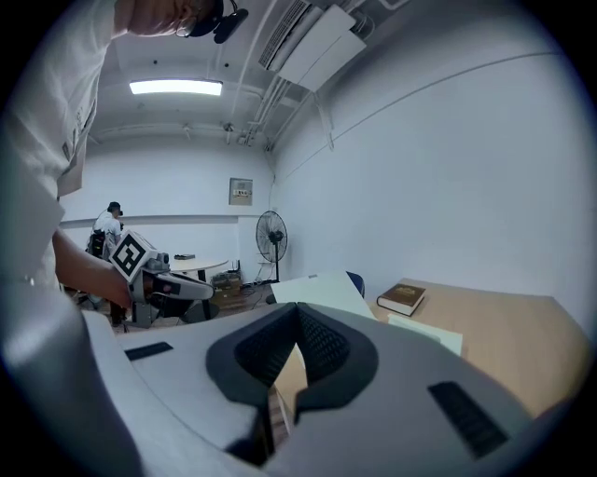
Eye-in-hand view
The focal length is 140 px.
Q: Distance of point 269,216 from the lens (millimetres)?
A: Its depth is about 2203 millimetres.
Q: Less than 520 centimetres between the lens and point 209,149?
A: Yes
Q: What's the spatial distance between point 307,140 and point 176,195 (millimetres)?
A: They're about 2395 millimetres apart.
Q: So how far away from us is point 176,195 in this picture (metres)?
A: That's 1.988 metres.
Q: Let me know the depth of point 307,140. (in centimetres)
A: 179.1 centimetres.
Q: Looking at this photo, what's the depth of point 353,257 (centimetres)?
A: Close to 126.0 centimetres.
